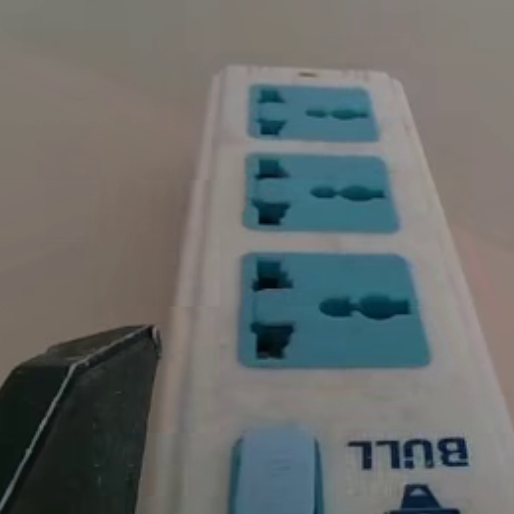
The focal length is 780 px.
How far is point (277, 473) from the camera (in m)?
0.101
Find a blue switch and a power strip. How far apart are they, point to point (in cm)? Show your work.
Blue switch: at (277, 497), depth ≈ 9.8 cm
Power strip: at (339, 507), depth ≈ 9.9 cm
Offset across the image ≈ 0.8 cm
Depth offset = 9.9 − 9.8 = 0.1 cm
Distance = √(offset across the image² + depth offset²) = √(0.8² + 0.1²) = 0.8 cm
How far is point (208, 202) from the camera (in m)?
0.160
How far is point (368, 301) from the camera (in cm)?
14.1
